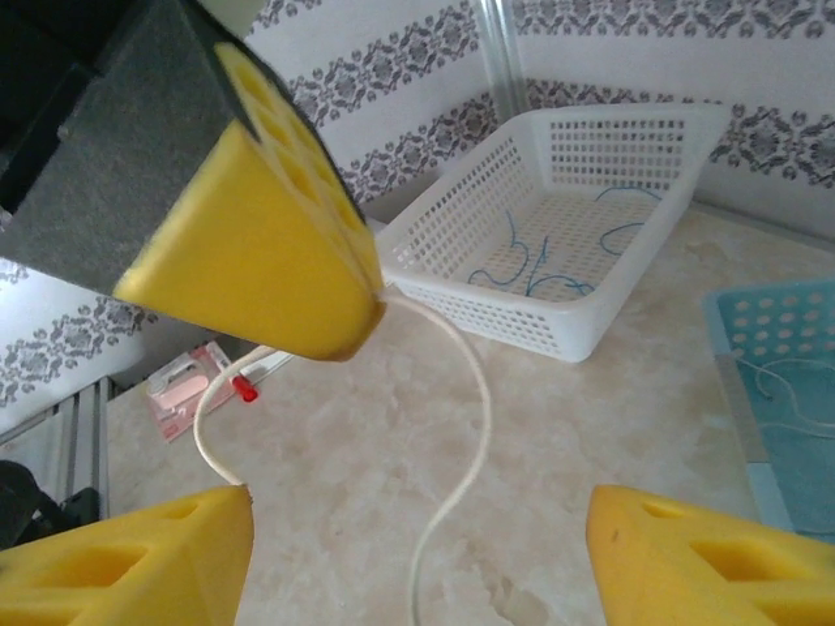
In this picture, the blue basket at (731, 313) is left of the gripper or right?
right

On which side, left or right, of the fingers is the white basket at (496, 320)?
right

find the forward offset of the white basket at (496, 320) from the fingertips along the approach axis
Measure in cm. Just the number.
35.2

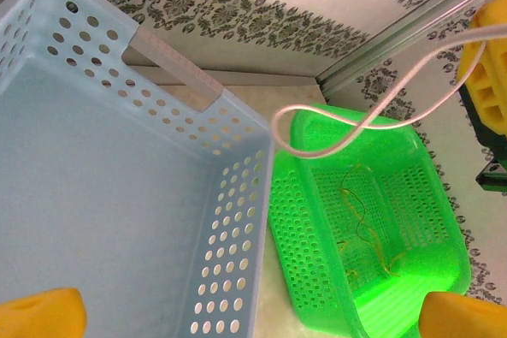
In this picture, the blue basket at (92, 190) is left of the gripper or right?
left

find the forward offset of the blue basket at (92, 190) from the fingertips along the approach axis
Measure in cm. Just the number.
16.3

